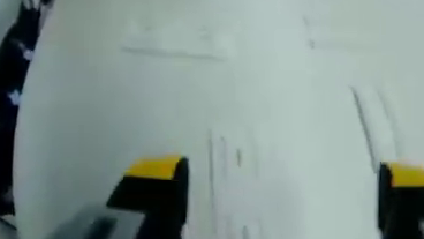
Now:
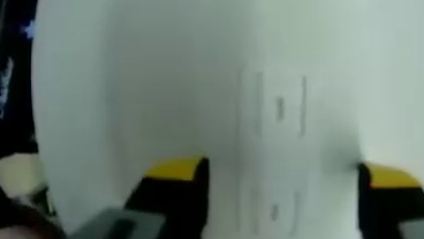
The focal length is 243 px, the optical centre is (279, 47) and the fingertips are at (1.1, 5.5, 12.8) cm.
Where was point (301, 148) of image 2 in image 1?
[259, 186]
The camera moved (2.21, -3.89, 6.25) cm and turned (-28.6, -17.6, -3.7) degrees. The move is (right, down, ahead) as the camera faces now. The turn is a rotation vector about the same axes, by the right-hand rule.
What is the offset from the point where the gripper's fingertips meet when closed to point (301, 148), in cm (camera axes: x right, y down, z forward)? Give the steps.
Same point in image 1: (259, 186)
Lens distortion: too large to triangulate
Estimated depth ≈ 11.8 cm
Right of the camera ≈ 1.2 cm
Down from the camera ≈ 5.2 cm
Offset = (right, down, depth) - fingertips = (1.2, 5.2, 11.8) - (1.1, 5.5, 12.8) = (0.1, -0.3, -1.0) cm
Between the fingers? yes
